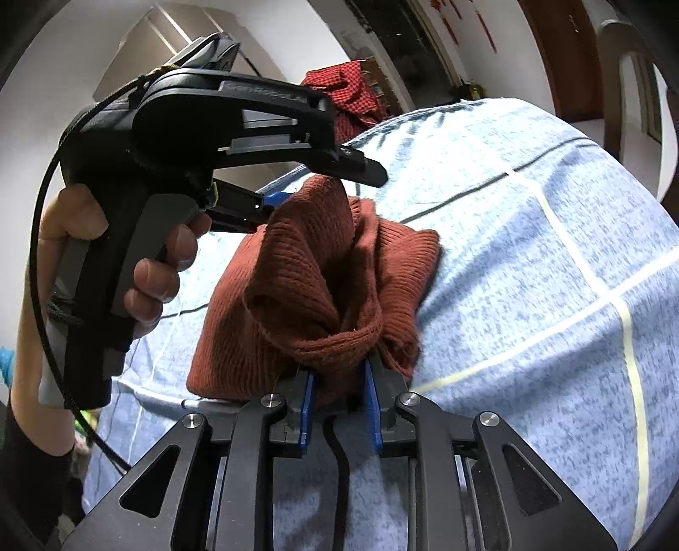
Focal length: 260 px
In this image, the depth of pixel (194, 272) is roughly 45 centimetres.
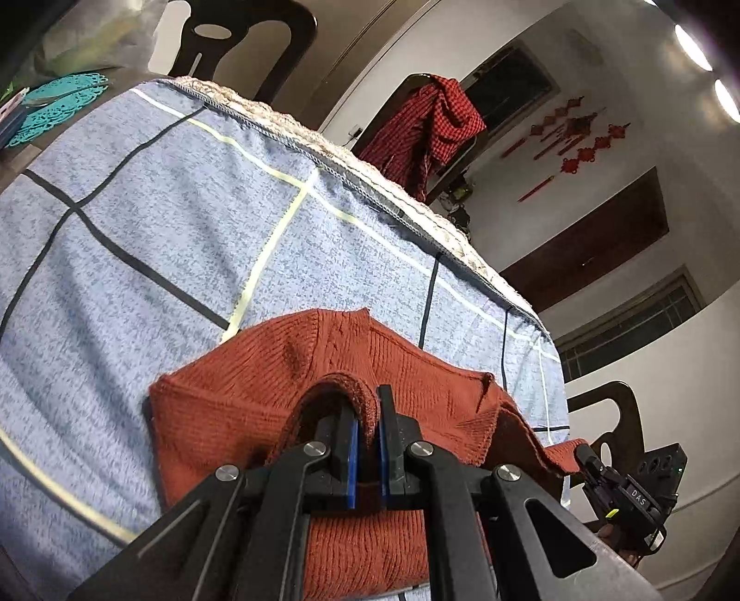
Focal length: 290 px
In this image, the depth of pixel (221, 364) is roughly 15 centimetres.
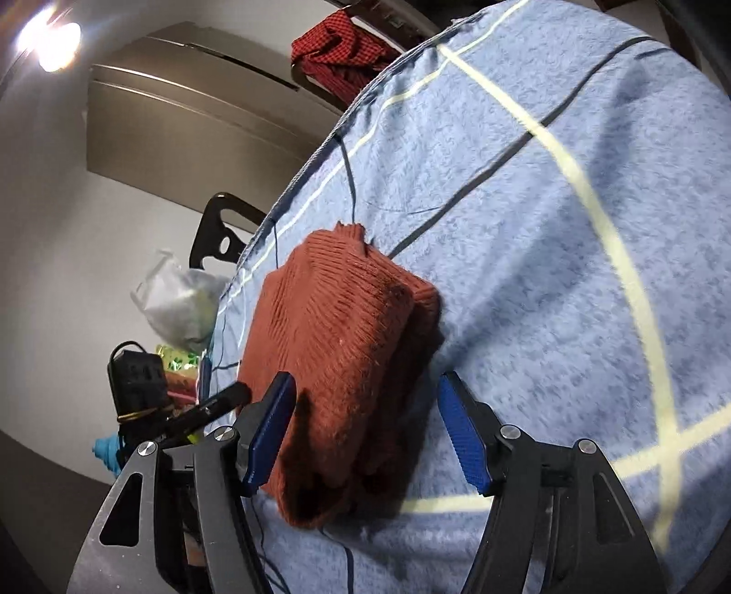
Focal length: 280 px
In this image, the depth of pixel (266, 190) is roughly 105 centimetres.
